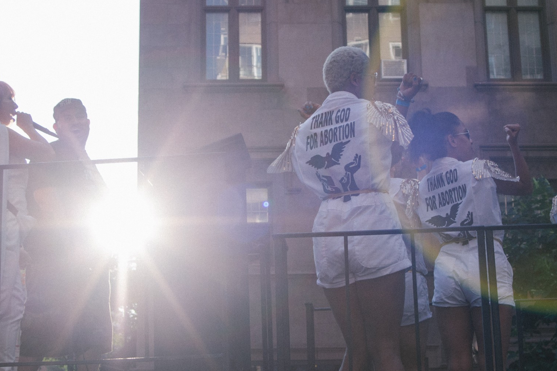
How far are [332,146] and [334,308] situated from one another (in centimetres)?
94

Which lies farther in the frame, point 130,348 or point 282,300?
point 130,348

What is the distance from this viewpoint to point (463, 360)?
3.61 m

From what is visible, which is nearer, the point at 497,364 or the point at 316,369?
the point at 497,364

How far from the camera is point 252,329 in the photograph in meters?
11.4

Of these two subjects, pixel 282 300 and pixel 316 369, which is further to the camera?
pixel 316 369

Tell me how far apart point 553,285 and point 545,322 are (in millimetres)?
1216

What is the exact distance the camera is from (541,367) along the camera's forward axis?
23.9 ft

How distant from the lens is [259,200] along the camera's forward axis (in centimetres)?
1246

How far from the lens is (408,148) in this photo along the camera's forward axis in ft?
14.3

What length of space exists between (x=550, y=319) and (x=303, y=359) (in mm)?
5031

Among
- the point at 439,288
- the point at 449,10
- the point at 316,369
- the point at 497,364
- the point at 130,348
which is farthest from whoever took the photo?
the point at 130,348

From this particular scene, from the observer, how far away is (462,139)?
13.9 ft

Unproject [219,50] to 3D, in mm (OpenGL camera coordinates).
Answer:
(-1232, 2845, -12937)

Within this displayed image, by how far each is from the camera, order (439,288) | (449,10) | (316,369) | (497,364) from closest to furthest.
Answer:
(497,364) → (439,288) → (316,369) → (449,10)

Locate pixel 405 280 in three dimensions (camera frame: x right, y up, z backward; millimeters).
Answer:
(885, -660, -4206)

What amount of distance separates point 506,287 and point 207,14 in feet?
35.3

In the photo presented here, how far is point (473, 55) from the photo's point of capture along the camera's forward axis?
12.6 m

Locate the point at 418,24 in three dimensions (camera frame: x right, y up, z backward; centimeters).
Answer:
(297, 340, -1285)

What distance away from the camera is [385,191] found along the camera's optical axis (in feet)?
11.4

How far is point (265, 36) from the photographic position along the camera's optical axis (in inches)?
510

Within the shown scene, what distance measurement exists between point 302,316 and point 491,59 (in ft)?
22.3

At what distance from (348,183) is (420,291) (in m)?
1.58
